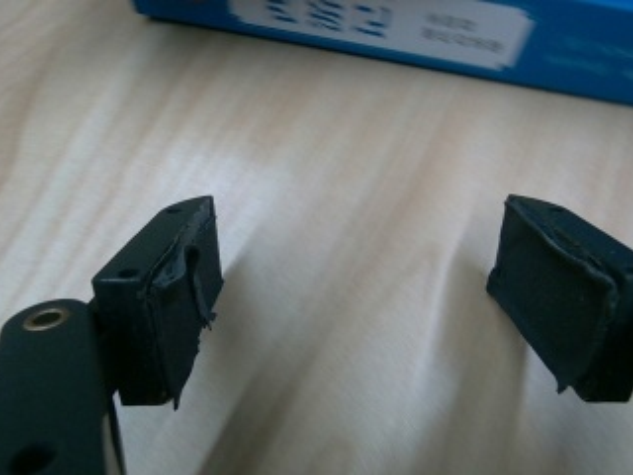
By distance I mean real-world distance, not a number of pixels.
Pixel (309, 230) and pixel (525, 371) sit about 6.1 centimetres from each other.
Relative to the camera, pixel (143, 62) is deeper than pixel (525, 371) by 4.3 centimetres.
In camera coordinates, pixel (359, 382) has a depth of 9.5 centimetres.
